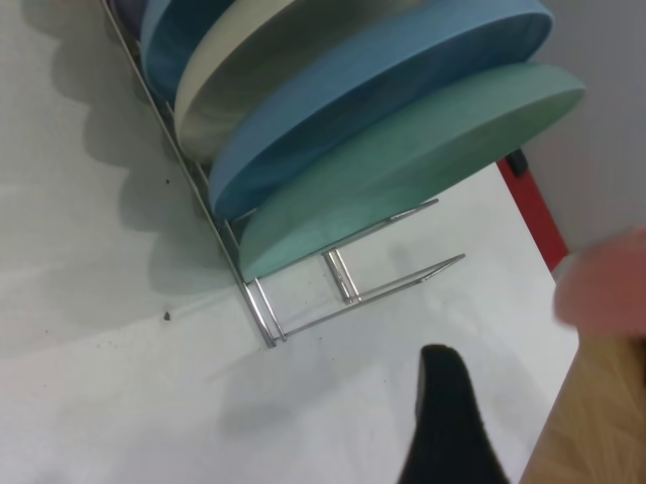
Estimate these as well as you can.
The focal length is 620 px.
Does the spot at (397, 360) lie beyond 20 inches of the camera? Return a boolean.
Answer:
false
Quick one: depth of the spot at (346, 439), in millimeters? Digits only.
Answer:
356
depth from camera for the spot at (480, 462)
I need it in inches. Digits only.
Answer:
3.4
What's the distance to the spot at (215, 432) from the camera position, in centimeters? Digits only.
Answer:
29.2
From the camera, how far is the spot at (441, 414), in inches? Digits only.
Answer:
3.8
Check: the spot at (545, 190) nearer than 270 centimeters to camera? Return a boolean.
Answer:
true
